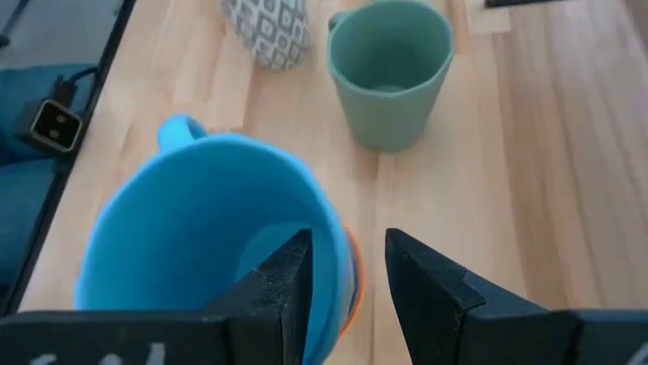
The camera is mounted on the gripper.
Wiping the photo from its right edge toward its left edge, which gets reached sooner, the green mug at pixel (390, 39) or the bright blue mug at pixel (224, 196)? The green mug
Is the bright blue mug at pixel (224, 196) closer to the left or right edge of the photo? Left
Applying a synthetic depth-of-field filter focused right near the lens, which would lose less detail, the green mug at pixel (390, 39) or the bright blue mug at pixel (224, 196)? The bright blue mug
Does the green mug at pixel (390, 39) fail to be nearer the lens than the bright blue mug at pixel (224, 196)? Yes
